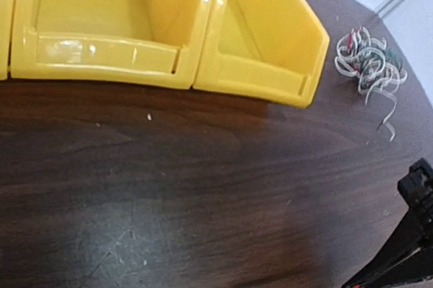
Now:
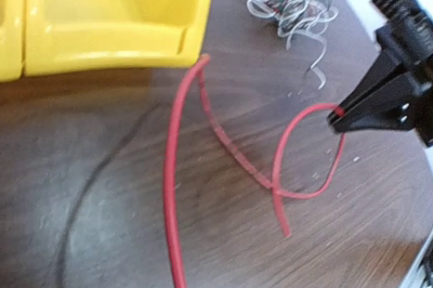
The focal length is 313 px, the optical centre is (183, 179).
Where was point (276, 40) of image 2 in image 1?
[356, 95]
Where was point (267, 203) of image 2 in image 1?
[351, 227]
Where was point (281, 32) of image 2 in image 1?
[360, 88]
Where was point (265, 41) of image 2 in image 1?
[347, 95]
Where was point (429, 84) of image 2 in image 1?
moved
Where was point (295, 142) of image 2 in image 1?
[371, 182]
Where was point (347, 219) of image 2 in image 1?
hidden
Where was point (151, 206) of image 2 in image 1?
[273, 212]
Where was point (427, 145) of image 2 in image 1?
moved
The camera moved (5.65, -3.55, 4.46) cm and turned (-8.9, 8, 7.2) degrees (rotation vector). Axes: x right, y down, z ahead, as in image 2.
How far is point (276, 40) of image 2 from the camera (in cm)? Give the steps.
Match in image 1: (356, 95)
Lens distortion: too large to triangulate
Depth by eye ≈ 33.9 cm
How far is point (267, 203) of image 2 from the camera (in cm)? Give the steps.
Match in image 1: (351, 227)
Lens distortion: too large to triangulate
Depth by eye ≈ 24.8 cm
